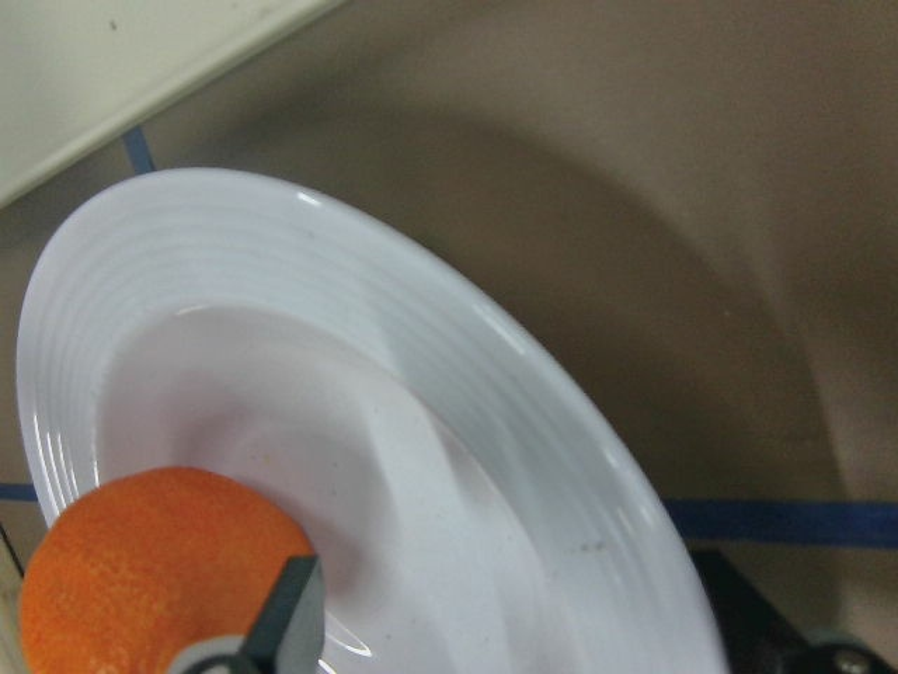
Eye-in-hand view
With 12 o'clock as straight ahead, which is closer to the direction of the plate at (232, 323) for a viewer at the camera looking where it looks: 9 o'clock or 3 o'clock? 9 o'clock
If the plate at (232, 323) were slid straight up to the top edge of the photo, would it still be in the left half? Yes
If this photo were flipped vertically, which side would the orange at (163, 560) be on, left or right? Left
